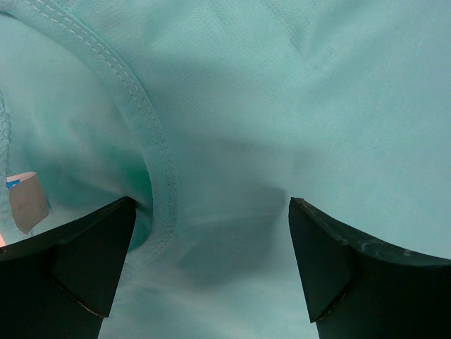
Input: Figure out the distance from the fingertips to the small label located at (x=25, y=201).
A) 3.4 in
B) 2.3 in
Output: A)
